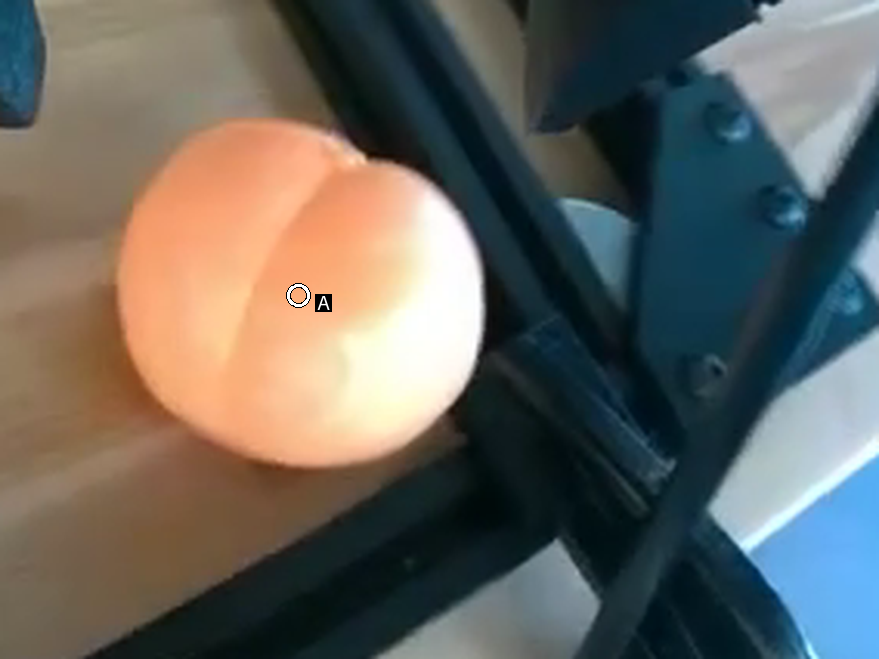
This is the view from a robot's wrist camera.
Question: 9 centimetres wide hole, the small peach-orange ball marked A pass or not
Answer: yes

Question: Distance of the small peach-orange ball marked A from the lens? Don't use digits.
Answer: fourteen centimetres

